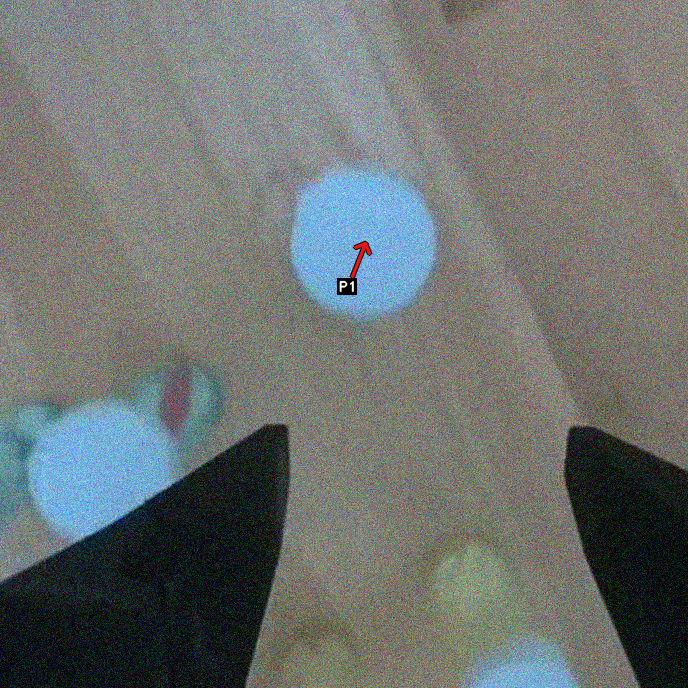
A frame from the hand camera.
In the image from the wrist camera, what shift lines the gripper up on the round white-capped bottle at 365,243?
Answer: 1 centimetre left / 3 centimetres up
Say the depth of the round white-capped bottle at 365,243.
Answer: approx. 11 centimetres
